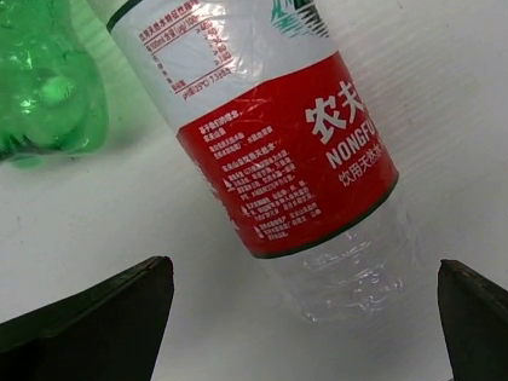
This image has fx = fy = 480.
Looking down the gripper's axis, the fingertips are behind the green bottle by 32 mm.
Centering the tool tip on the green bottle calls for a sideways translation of 82 mm left.
